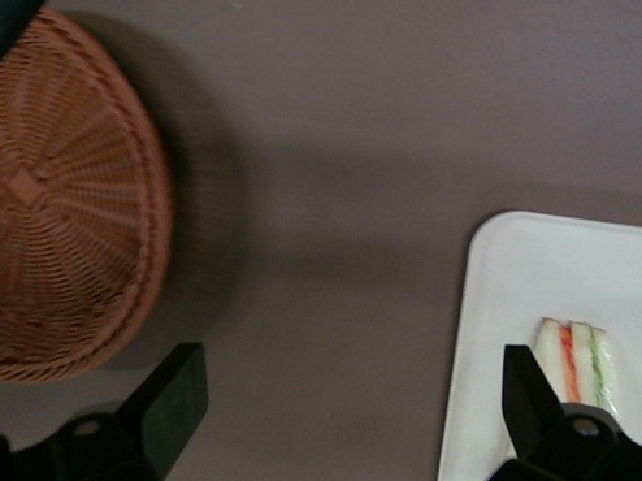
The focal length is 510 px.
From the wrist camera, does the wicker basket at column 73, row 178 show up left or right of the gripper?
The wicker basket at column 73, row 178? left.
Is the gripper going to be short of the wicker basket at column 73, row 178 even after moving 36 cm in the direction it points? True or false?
False
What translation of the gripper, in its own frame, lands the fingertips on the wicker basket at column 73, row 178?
Move the gripper 23.6 cm to the left, 2.2 cm up and 23.2 cm forward.
